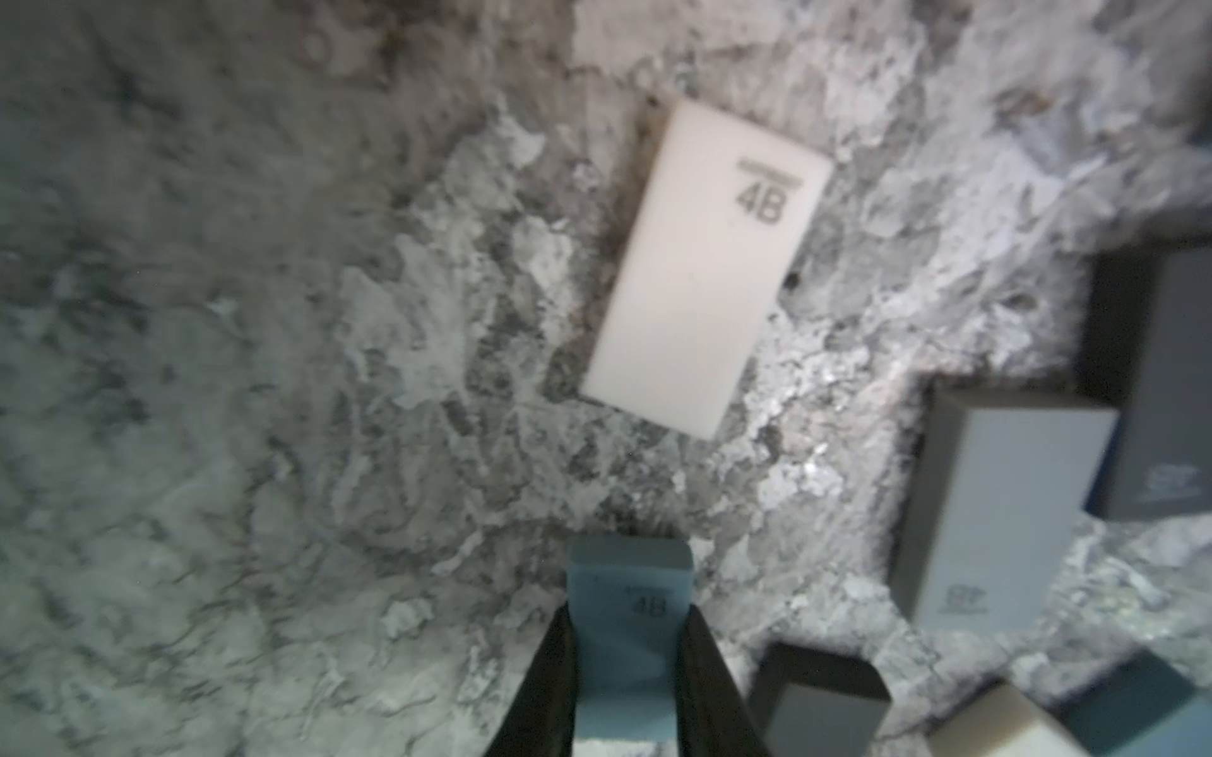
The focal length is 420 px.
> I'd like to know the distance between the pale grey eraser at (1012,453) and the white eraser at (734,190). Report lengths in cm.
6.3 cm
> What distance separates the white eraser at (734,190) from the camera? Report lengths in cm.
6.1 cm
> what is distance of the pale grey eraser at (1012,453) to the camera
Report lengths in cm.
7.1 cm
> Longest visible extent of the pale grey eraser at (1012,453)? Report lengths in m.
0.045 m
